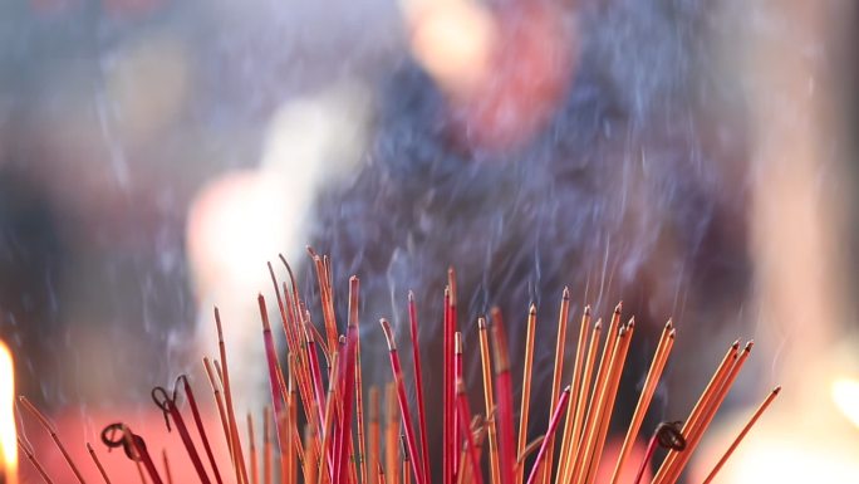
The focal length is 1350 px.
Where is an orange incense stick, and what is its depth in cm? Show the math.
Pixel: (219, 401)
Opposite edges: (206, 356), (231, 455)
Apparent size = √((231 - 206)² + (455 - 356)²) = 102 px
True size ≈ 7.0 cm
Depth = focal length · true size / apparent size = 1350 · 7.0 / 102 = 92.6 cm
